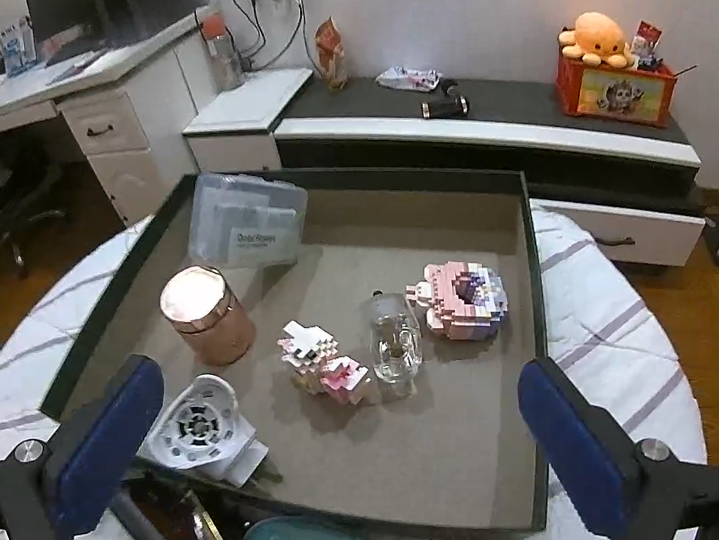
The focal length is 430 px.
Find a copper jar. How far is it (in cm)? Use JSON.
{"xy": [201, 304], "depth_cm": 24.5}
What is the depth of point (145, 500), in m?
0.171
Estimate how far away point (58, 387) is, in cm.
21.7
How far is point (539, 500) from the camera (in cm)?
13.7
